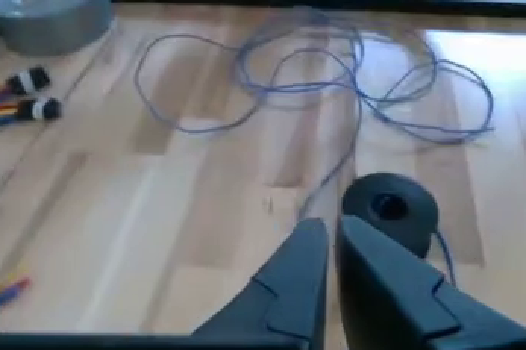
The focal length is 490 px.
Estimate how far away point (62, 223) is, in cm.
39.2
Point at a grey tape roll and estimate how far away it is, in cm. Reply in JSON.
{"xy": [50, 11], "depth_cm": 54.5}
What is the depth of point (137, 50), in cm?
57.3
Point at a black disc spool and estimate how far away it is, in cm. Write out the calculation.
Pixel: (384, 199)
Edges: (353, 183), (436, 230)
Span in the image = sqrt((436 - 353)**2 + (230 - 183)**2) = 95 px
Actual span ~ 6.8 cm
Depth = focal length * actual span / span in the image = 490 * 6.8 / 95 = 35.1 cm
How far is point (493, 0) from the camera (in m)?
0.603
